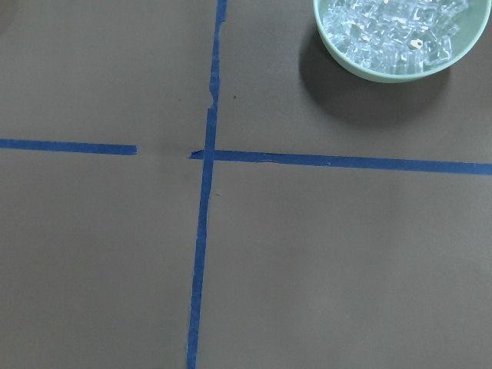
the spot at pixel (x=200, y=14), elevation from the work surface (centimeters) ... 0.0
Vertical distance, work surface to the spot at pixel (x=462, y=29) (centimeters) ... 4.1
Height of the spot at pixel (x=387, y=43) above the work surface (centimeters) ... 3.1
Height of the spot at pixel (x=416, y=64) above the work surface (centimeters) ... 3.4
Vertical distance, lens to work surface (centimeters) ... 33.2
